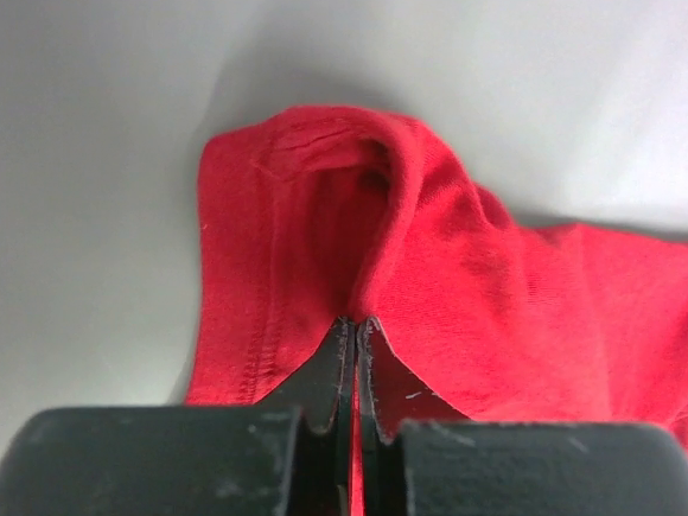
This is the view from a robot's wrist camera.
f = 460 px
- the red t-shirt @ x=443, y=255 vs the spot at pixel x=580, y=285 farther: The spot at pixel x=580, y=285
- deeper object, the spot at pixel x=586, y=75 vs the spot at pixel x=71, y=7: The spot at pixel x=586, y=75
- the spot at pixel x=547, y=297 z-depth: 0.19 meters
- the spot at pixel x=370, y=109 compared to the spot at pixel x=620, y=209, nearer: The spot at pixel x=370, y=109
